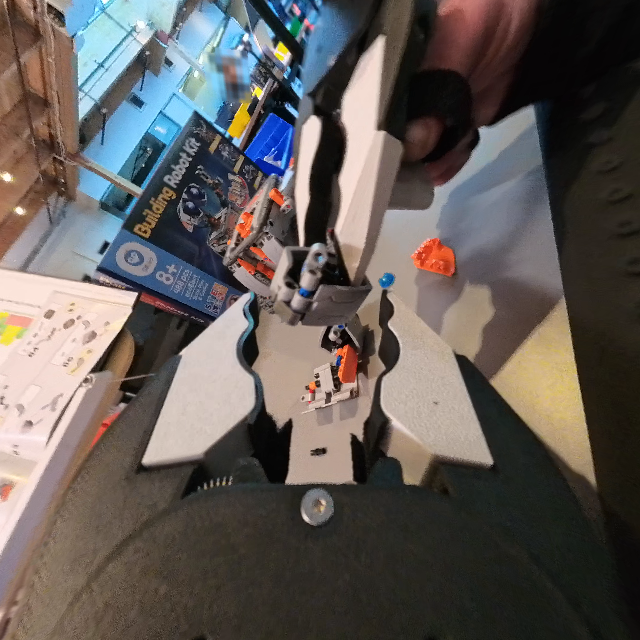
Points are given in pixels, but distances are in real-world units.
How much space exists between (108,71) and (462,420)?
25.308ft

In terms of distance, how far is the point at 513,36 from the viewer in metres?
0.136

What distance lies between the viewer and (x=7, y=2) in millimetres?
2882

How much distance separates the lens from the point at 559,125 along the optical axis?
0.582 feet

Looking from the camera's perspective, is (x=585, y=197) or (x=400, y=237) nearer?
(x=585, y=197)

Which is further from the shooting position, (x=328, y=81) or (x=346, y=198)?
(x=328, y=81)

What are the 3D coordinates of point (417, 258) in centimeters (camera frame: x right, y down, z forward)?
(8.5, -5.3, 23.2)

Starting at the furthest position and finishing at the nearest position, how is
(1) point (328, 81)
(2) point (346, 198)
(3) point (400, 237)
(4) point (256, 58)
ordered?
(4) point (256, 58) → (3) point (400, 237) → (1) point (328, 81) → (2) point (346, 198)

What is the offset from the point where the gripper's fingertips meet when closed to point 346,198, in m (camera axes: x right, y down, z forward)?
(0.012, -0.039, -0.030)

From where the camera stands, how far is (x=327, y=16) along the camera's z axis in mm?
146

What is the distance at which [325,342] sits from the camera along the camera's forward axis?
25.1 centimetres

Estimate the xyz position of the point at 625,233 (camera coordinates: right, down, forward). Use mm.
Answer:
(146, -42, 128)

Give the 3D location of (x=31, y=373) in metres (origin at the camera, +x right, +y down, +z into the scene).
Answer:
(-0.330, 0.061, 0.307)

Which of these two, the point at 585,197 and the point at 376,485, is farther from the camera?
the point at 585,197

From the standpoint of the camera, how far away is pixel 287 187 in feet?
0.928

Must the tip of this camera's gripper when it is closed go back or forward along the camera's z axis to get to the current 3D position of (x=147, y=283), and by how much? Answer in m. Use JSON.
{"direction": "forward", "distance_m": 0.207}

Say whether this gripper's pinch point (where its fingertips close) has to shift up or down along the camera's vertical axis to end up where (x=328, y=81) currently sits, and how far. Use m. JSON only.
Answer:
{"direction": "up", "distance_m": 0.114}

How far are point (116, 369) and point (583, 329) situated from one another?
1.377 feet

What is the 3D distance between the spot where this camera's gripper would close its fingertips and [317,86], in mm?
115

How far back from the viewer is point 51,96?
4060 millimetres

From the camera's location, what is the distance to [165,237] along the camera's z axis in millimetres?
383

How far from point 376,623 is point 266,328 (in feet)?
1.312

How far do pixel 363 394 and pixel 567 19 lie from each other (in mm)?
261

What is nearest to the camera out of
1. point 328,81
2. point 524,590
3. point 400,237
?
point 524,590

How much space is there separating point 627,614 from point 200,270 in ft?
1.526

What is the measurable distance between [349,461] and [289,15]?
5519 millimetres

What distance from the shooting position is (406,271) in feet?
0.829
